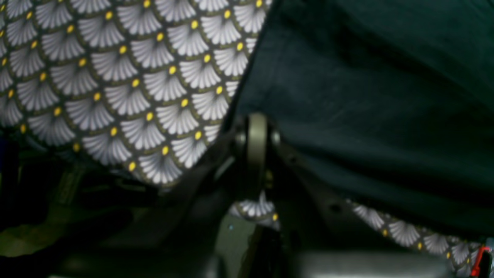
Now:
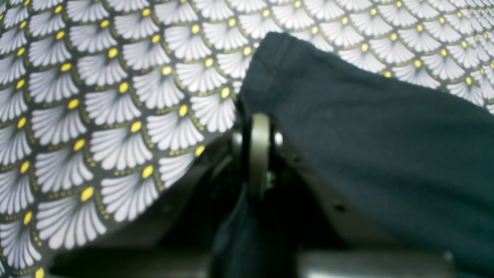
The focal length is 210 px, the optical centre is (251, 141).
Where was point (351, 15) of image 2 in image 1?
out of view
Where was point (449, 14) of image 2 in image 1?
out of view
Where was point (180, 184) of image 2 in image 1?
on the gripper
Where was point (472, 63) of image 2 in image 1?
out of view
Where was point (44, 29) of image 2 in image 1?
out of view
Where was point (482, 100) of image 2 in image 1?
out of view
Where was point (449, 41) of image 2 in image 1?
out of view
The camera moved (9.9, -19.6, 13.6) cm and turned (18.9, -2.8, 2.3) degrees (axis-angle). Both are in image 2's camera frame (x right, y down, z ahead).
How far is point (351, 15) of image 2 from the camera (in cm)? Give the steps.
Same point in image 1: out of view, so can't triangulate
Estimated depth ~ 16.3 cm
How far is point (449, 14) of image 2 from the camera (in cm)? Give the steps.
Same point in image 1: out of view, so can't triangulate
Estimated depth ~ 17.3 cm
